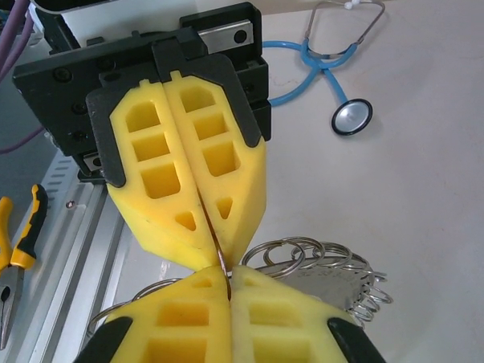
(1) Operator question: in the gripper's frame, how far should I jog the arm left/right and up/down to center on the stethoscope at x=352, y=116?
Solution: Right: 13.4cm / down: 2.8cm.
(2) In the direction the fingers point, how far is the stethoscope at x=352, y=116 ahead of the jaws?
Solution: ~26.3cm.
